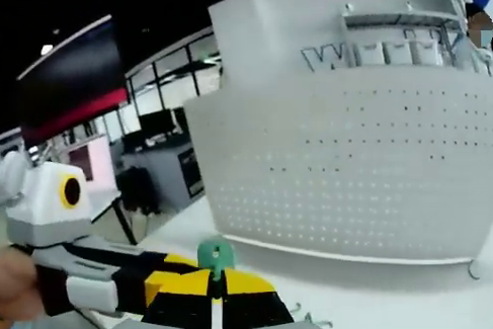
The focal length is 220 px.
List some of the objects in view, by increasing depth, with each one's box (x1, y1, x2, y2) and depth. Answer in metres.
large flat screen: [18, 17, 128, 145], 0.591 m
black office chair: [116, 167, 160, 216], 2.698 m
black computer monitor: [122, 131, 148, 153], 2.900 m
black computer monitor: [139, 110, 175, 139], 3.029 m

